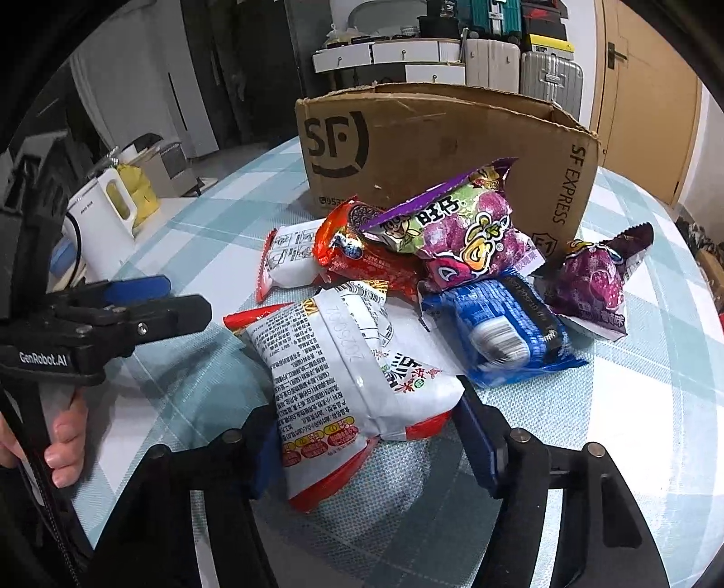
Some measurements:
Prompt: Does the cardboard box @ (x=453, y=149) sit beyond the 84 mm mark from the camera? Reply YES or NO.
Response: YES

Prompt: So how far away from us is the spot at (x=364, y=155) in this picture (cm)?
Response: 15.9 cm

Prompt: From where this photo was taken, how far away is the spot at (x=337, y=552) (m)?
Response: 0.082 m

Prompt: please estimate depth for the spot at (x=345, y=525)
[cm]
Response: 9.0 cm

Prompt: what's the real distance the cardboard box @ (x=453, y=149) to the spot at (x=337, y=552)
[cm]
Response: 20.3 cm

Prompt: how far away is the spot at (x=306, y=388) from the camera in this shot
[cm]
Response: 9.4 cm

